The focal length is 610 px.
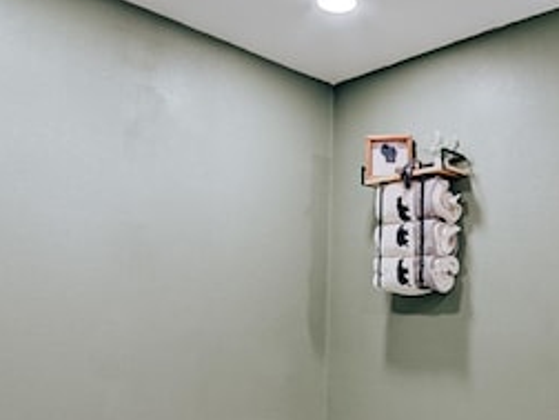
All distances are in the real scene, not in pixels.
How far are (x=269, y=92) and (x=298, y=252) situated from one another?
726 millimetres

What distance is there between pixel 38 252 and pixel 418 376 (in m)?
1.48

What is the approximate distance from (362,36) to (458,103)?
0.47m

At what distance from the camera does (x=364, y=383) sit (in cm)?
266

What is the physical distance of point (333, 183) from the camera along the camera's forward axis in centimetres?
299

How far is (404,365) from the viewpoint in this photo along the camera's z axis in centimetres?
251

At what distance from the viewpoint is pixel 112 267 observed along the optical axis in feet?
7.40

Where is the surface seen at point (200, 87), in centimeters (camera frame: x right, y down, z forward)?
(-29, -48, 259)

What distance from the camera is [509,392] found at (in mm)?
2123

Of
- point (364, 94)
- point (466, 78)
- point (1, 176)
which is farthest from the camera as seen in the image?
point (364, 94)

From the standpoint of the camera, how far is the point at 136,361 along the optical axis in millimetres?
2267

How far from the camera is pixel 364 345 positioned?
269cm

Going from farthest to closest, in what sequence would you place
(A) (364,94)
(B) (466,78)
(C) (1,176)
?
(A) (364,94) > (B) (466,78) > (C) (1,176)

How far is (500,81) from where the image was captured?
2345mm

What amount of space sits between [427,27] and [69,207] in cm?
146

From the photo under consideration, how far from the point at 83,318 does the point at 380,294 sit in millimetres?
1209

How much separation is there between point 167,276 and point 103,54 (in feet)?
2.69

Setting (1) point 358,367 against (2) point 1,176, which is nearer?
(2) point 1,176

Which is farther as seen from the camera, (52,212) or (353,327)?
(353,327)

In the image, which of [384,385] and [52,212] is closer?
[52,212]

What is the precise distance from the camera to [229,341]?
2536mm

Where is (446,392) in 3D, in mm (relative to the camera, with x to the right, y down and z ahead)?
(680, 737, 2335)

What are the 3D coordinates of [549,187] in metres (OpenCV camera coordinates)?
(1.00, -0.08, 2.13)
